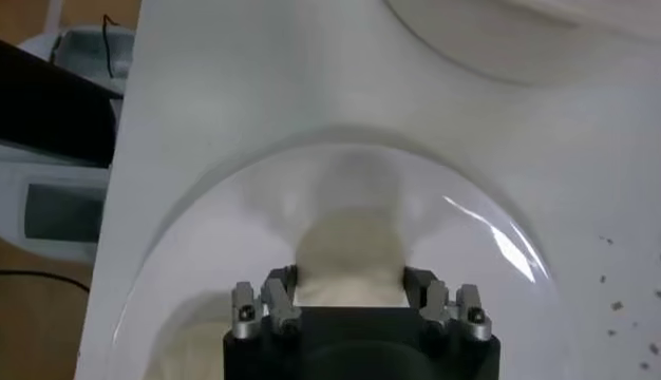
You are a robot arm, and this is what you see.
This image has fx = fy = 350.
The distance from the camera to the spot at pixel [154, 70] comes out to twenty-nine centimetres.
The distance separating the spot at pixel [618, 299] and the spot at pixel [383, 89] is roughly twenty-five centimetres.
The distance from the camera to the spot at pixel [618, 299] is twenty-seven centimetres.
